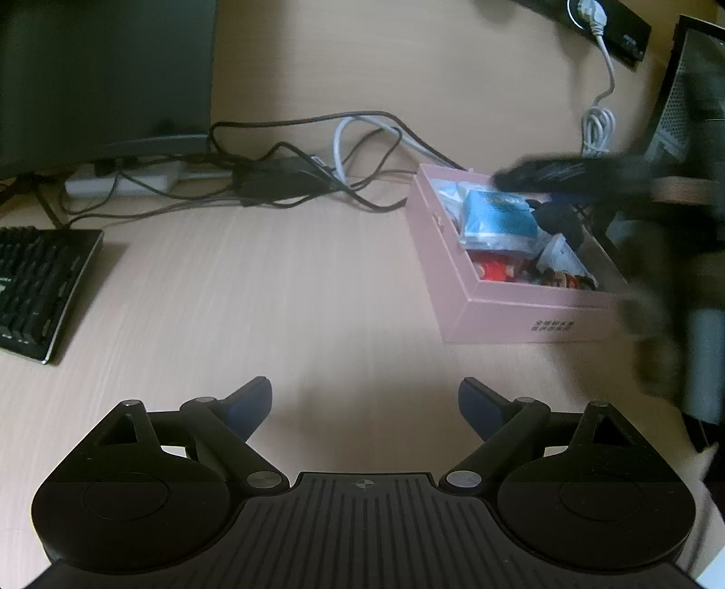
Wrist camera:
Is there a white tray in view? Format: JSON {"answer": false}
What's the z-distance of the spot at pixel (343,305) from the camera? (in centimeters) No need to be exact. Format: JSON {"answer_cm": 27}
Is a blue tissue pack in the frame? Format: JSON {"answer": true}
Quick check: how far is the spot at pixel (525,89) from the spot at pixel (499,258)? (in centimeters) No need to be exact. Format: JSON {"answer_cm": 26}
